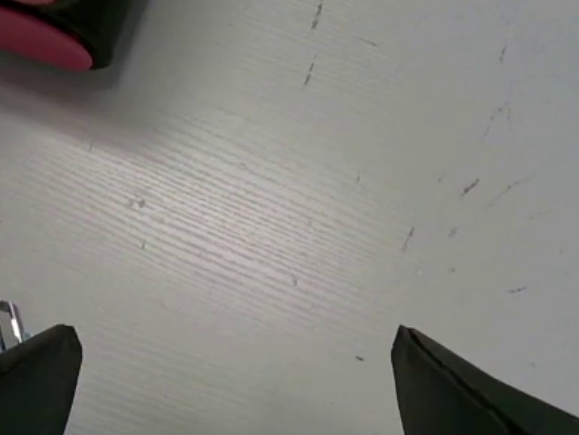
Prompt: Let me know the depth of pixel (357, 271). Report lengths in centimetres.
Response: approx. 31.0 centimetres

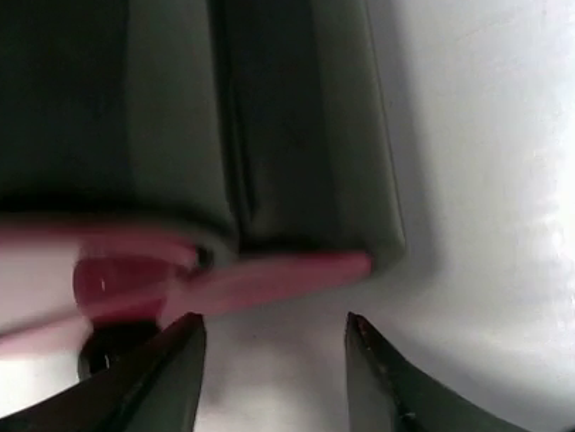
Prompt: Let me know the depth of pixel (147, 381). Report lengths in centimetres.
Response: approx. 9.6 centimetres

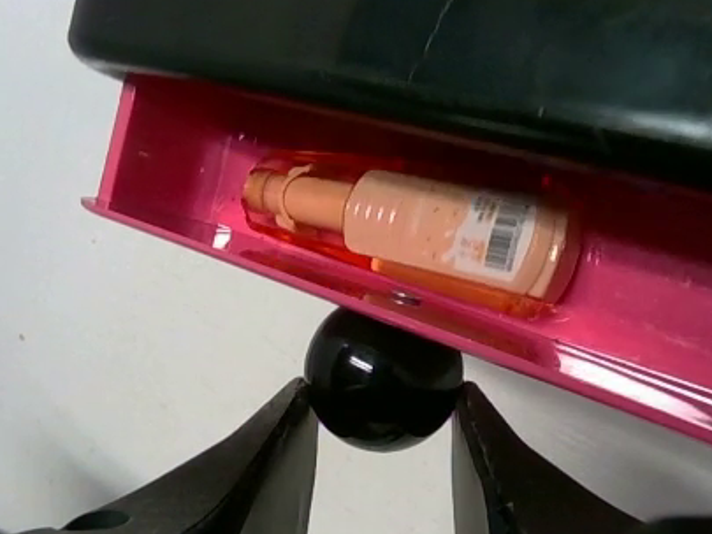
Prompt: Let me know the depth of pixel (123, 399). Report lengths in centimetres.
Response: approx. 42.6 centimetres

